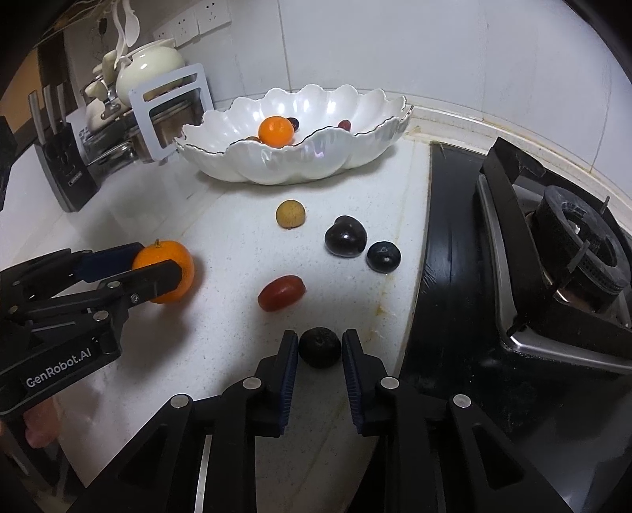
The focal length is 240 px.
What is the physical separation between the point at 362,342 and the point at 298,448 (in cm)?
6.8

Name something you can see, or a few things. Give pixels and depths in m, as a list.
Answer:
- black gas hob (514, 256): 0.112 m
- small dark round fruit (320, 347): 0.118 m

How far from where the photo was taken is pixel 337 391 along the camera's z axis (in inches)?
4.49

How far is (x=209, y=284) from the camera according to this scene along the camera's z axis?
0.165m

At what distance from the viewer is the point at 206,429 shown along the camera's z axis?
5.9 centimetres

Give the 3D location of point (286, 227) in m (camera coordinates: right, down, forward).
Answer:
(-0.027, -0.035, 0.191)

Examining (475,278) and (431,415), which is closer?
(431,415)

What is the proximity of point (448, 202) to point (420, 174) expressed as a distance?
0.197ft

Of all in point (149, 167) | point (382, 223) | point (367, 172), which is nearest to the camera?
point (382, 223)

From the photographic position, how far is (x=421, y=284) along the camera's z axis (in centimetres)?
14.5

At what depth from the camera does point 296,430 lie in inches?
4.02

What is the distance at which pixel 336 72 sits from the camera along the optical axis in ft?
1.012

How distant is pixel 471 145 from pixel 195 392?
0.456 meters

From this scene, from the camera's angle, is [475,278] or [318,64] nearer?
[475,278]

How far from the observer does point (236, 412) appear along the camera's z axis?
60 mm

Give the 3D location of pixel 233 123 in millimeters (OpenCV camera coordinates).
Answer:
(-131, -225, 304)

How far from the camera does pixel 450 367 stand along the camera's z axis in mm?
109

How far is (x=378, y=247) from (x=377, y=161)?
158 millimetres
